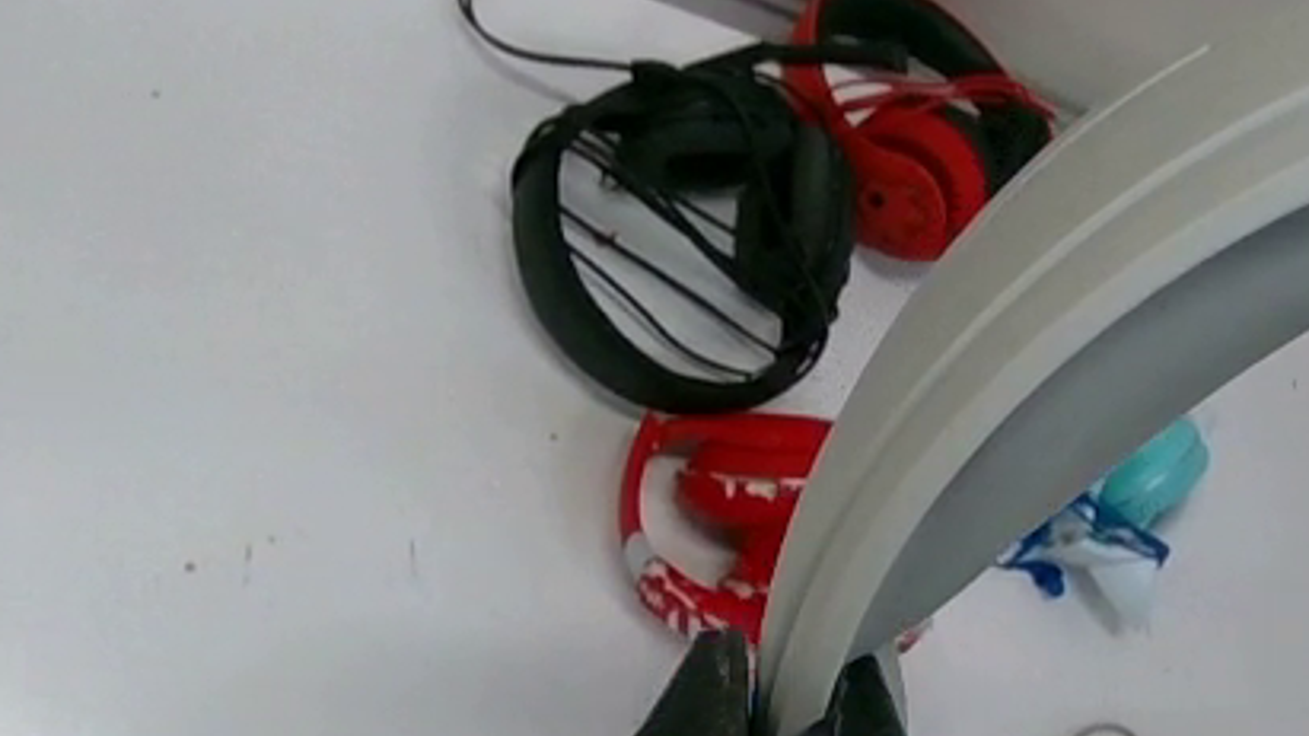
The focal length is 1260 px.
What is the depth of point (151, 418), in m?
0.472
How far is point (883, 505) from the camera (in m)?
0.109
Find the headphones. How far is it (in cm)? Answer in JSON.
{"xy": [750, 466], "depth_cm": 55.6}
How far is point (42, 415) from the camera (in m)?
0.450
